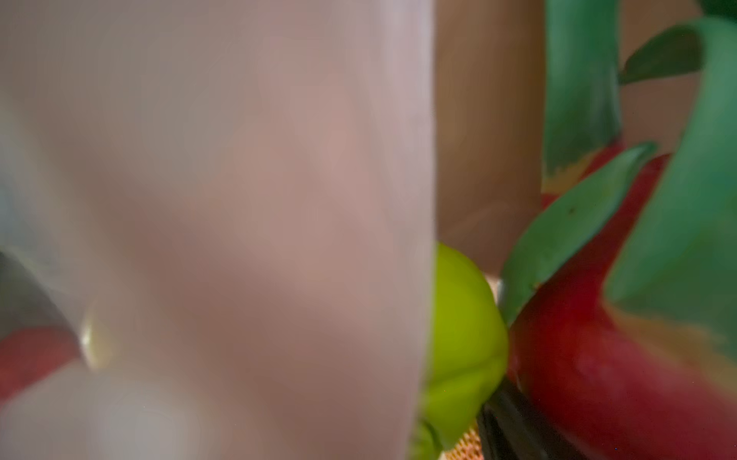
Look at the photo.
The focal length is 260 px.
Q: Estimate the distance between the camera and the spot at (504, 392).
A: 7.2cm.
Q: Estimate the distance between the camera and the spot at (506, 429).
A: 6.3cm.
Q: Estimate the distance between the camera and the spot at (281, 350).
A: 10.5cm.
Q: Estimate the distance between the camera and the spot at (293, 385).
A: 9.8cm.
